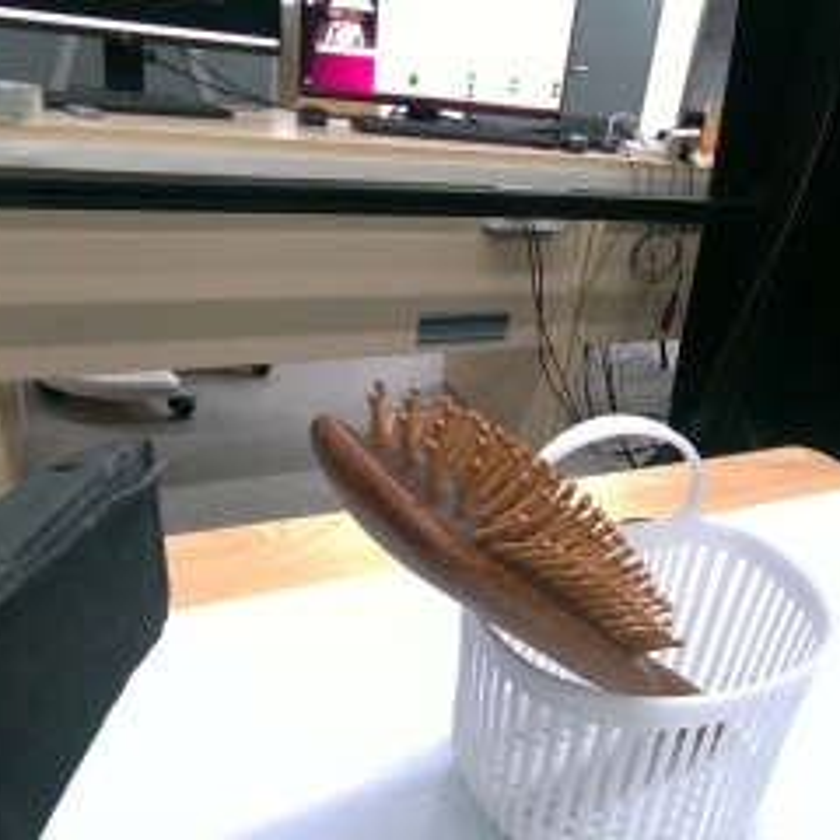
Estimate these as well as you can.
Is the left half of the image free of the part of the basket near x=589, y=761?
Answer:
yes
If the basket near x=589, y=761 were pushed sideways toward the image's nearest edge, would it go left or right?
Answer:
right
